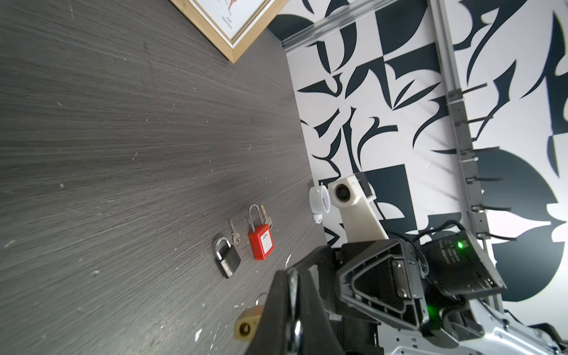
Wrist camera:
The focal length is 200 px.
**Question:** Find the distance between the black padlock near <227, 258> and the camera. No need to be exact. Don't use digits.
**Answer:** Twenty-seven centimetres

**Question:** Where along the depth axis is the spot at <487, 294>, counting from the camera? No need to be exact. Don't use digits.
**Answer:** Nineteen centimetres

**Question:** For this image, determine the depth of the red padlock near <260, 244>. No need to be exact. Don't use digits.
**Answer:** Thirty-three centimetres

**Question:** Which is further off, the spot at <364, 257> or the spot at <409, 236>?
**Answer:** The spot at <409, 236>

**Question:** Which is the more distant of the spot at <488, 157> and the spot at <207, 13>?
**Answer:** The spot at <488, 157>

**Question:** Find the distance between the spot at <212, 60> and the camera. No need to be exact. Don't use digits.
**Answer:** Thirty-four centimetres

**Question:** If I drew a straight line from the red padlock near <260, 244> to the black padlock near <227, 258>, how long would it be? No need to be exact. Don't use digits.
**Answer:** Seven centimetres

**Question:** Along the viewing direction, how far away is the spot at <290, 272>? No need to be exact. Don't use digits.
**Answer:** Nine centimetres

